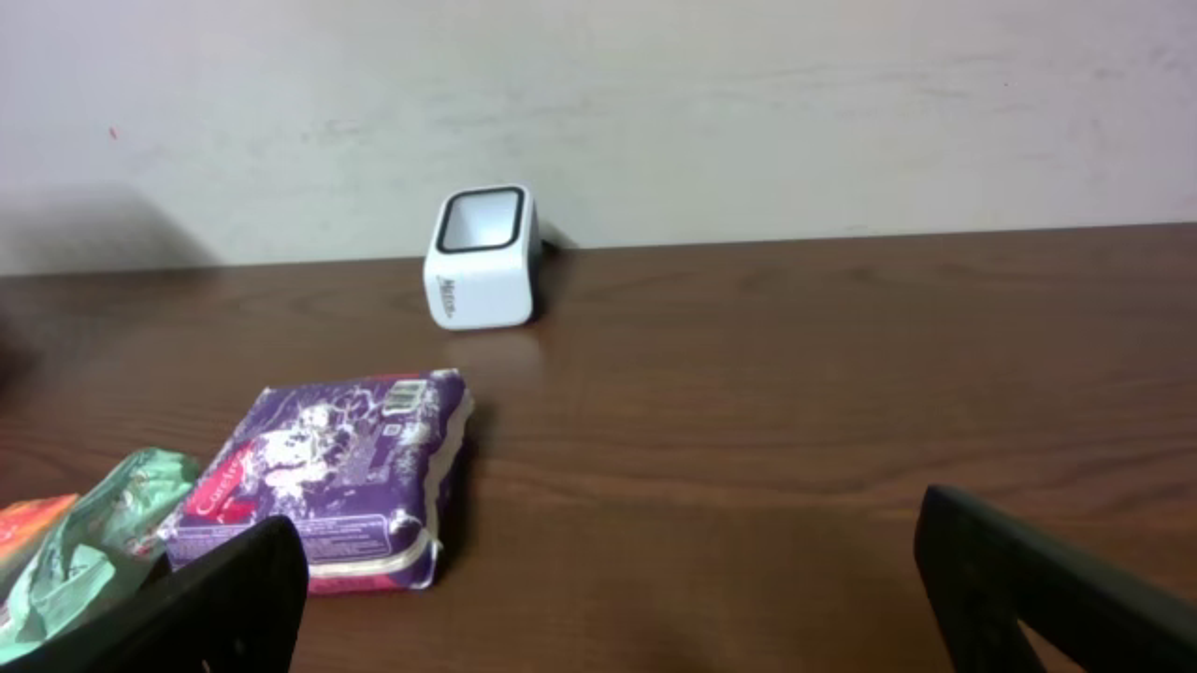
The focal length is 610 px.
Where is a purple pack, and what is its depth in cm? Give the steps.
Location: (339, 455)
Opposite edges: (193, 490), (447, 478)
Apparent span = √((447 - 193)² + (490 - 478)²) = 254 px
True span ≈ 12.3 cm
Distance from the camera = focal length × true span / apparent span = 610 × 12.3 / 254 = 29.5 cm
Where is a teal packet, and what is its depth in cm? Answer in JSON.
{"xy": [88, 567], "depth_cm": 28.9}
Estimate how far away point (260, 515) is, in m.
0.275
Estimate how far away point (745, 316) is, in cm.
47.6
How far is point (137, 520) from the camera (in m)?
0.325
